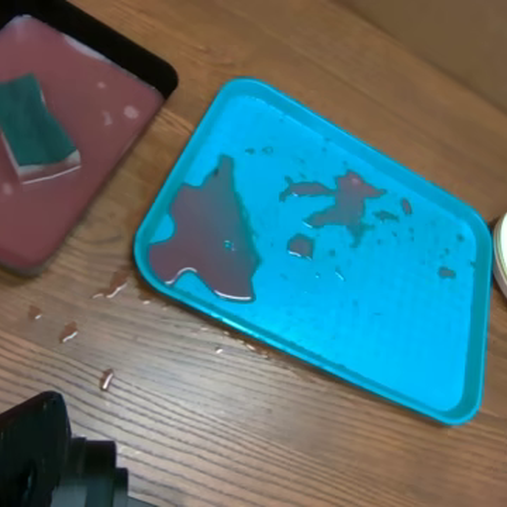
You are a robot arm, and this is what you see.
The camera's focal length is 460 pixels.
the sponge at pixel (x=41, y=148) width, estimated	45 millimetres
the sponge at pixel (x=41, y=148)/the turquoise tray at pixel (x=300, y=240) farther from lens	The turquoise tray
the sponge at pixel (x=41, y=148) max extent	93 millimetres
